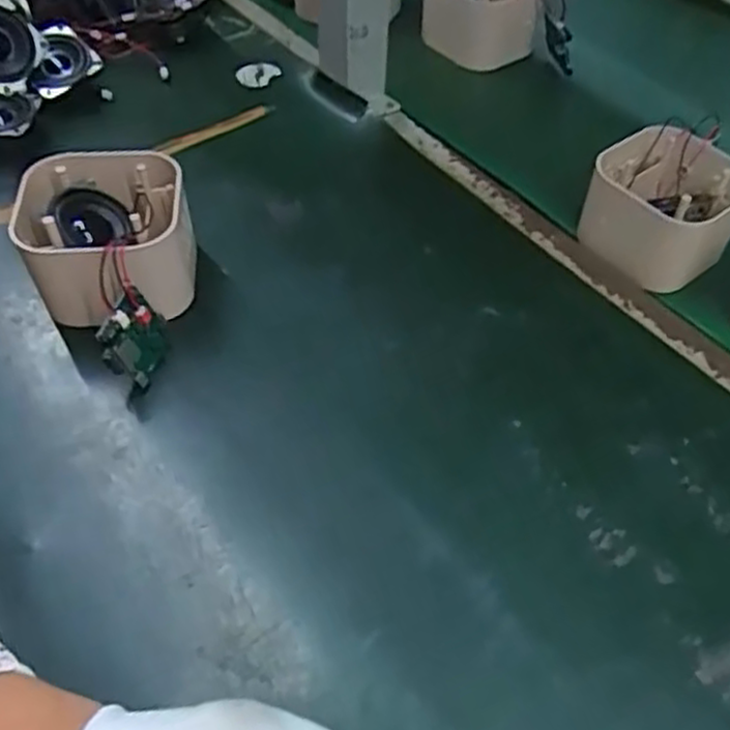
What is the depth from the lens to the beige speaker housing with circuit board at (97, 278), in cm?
43.3
